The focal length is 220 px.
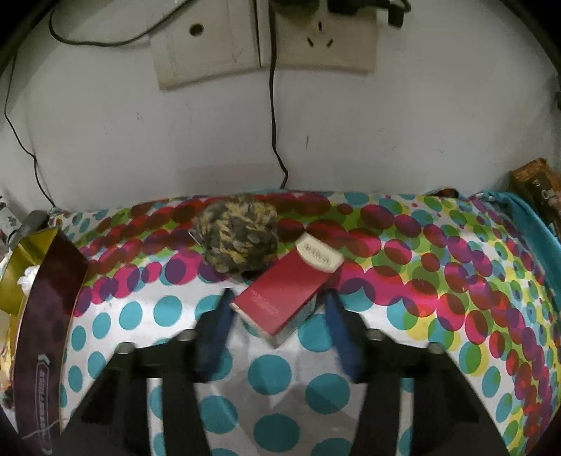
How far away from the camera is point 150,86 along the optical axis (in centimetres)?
12.5

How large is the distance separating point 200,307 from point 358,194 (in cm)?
17.3

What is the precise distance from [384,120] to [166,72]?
18.8cm

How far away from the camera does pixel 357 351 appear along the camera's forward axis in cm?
6.8

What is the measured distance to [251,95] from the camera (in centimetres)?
14.2

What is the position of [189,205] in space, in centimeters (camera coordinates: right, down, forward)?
(-9.3, -3.4, 20.6)

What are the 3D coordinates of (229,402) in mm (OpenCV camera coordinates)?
(-28, 92, 94)

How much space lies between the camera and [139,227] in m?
0.191

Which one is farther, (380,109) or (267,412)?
(380,109)

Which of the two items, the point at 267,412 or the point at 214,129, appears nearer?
the point at 267,412

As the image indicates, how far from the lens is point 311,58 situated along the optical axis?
11.4 centimetres

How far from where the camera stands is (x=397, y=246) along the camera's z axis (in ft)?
0.513

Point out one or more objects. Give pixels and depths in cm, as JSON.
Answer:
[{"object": "small red box", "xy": [284, 298], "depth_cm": 10.6}, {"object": "polka-dot cloth", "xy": [274, 382], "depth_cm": 10.1}]

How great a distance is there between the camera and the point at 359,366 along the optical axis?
0.063 meters

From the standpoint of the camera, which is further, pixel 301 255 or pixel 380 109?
pixel 380 109

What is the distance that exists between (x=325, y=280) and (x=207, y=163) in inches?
6.10

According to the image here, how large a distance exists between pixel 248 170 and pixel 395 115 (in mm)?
146

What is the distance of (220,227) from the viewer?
0.387ft
